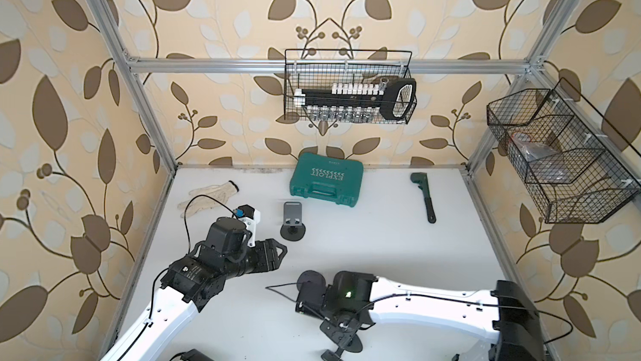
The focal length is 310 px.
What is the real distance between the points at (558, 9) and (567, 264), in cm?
66.4
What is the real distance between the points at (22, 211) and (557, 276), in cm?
127.7
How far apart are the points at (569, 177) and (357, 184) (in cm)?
58.4
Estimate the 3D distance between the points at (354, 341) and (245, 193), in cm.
61.8
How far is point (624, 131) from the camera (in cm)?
65.5
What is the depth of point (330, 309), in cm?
56.2
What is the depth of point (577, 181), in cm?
75.1
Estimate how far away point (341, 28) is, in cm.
86.3
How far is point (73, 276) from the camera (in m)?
0.749
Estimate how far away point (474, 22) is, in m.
0.849
